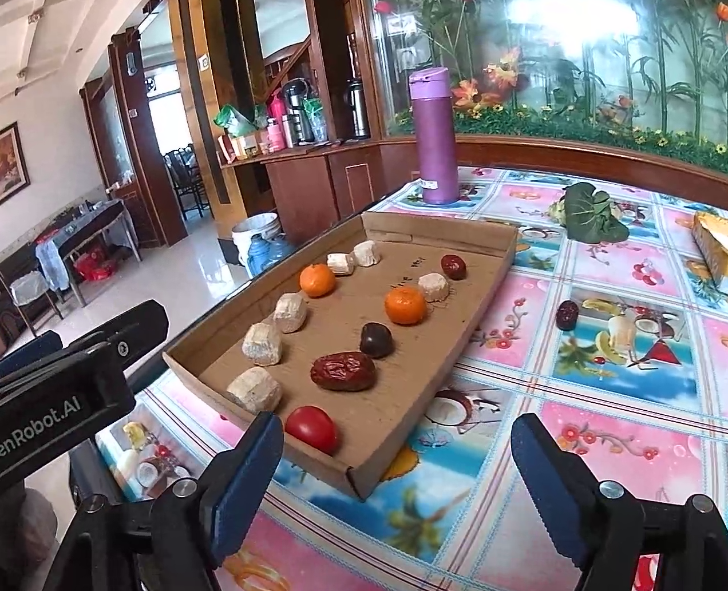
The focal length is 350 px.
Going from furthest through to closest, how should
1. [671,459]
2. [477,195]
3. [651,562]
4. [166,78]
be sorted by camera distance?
[166,78], [477,195], [671,459], [651,562]

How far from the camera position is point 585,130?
1.031m

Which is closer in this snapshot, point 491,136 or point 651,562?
point 651,562

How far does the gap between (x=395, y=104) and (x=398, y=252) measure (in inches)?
51.39

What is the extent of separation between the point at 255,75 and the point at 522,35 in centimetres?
163.7

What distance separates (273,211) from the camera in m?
2.271

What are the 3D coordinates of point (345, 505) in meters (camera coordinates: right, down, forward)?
(-0.012, 0.114, 0.168)

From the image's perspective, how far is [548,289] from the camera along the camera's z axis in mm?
302

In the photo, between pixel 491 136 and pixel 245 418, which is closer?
pixel 245 418

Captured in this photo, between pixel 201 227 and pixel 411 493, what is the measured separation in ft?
13.191

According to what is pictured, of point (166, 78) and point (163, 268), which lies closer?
point (163, 268)

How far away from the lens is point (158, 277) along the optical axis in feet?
8.885

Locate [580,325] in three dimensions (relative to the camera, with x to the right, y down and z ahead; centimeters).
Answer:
(18.0, 2.3, 25.4)

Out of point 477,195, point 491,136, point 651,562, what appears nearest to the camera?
point 651,562

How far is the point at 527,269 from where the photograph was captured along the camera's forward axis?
0.339 metres

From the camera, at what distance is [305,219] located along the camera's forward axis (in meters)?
1.771

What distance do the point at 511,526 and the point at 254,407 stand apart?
171mm

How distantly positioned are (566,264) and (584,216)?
0.092m

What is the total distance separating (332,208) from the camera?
1634 millimetres

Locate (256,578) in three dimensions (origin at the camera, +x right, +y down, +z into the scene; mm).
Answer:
(-60, 144, 132)

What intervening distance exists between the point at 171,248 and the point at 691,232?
154.45 inches

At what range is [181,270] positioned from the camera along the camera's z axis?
2.664 metres

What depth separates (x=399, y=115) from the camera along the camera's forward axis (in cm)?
144.4
